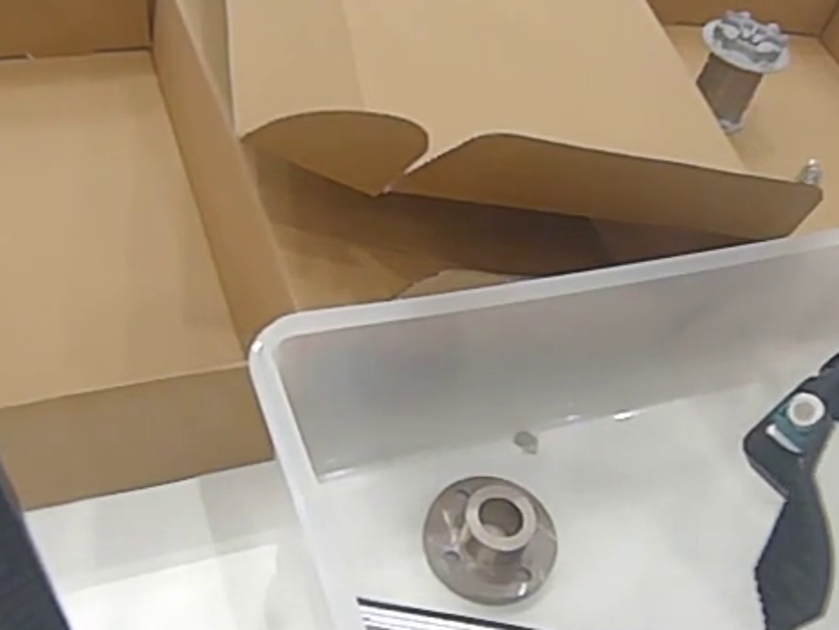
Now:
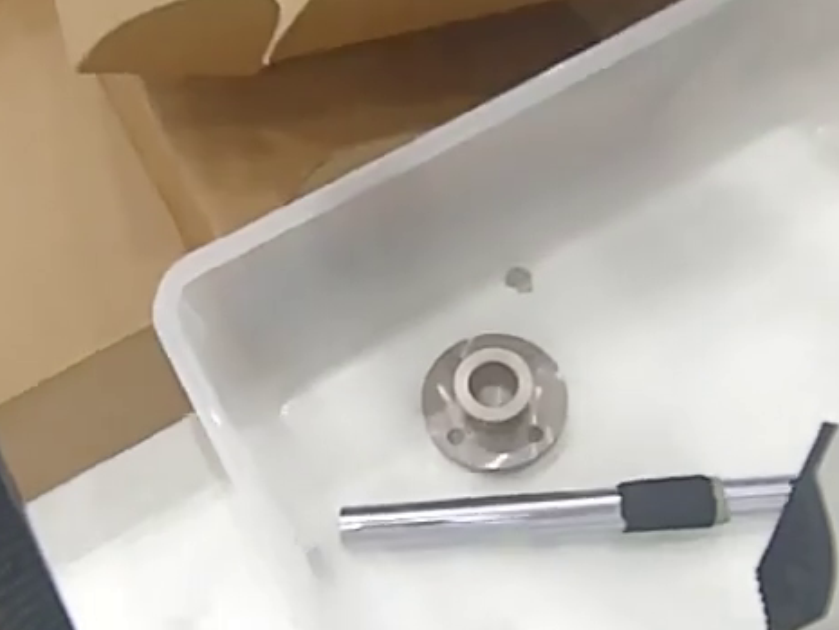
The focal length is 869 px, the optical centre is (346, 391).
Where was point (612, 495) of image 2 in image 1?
out of view
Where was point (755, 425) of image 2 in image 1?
[708, 619]
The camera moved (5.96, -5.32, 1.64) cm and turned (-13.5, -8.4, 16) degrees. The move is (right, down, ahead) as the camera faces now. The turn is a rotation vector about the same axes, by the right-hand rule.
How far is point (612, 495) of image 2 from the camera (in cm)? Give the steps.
In image 1: out of view, so can't triangulate
Depth by eye ≈ 31.3 cm
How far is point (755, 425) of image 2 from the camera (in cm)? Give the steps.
In image 1: (708, 619)
Lens distortion: small
Without the rotation = (708, 619) rotated by (13.5, 8.4, -16) degrees = (882, 289)
Shift in y = 289 - 425 = -136 px
Pixels from centre = 289 - 391 = -102 px
Depth = (focal length * move down - pixels from centre * move ahead) / shift = (869 * (-5.32) - (-102) * 1.64) / (-136) = (-4623.08 - (-167.28)) / (-136) = -4455.8 / (-136) = 32.8 cm
